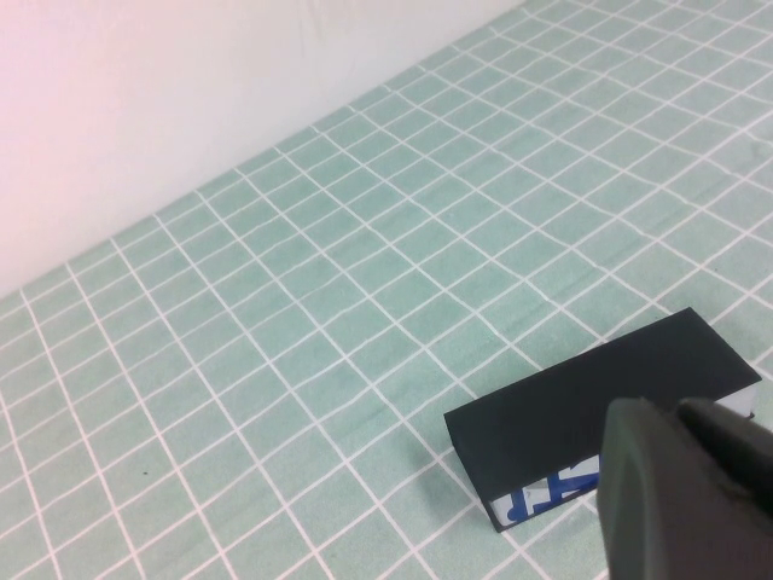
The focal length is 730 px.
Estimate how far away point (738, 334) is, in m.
0.467
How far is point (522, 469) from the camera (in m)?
0.393
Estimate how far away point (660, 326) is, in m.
0.436
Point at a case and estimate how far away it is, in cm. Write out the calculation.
Location: (592, 392)
Edges: (469, 475), (733, 351)
Span in the image = sqrt((733 - 469)^2 + (475 - 351)^2) = 292 px
Actual span ≈ 16.5 cm
Depth = focal length * actual span / span in the image = 730 * 16.5 / 292 = 41.2 cm
